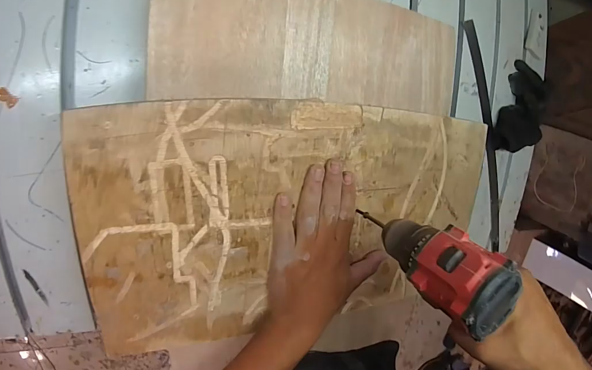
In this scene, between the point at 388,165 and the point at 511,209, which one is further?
the point at 511,209

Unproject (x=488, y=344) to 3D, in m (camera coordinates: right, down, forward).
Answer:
(0.152, 0.116, 0.222)

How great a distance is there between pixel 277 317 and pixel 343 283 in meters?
0.081

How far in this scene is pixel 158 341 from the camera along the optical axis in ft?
1.099

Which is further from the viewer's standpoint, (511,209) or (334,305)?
(511,209)

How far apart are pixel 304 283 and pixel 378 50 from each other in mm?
267

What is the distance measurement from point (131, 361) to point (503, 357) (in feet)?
4.868

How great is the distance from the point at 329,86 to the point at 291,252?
0.578ft

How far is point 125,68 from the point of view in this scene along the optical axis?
31.2cm

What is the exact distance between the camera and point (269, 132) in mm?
326

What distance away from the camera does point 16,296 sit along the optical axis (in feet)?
1.011

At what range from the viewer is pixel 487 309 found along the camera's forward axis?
201 millimetres

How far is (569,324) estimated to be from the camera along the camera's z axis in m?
1.695

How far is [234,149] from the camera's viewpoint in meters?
0.317

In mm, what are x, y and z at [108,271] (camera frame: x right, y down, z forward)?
(-178, 76, 293)

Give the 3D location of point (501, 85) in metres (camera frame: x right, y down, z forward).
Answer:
(0.372, -0.196, 0.547)

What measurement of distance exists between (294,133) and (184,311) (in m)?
0.214

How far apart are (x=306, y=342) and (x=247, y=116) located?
0.236m

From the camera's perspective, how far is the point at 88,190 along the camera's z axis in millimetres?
266

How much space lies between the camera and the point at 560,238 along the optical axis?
1678 mm
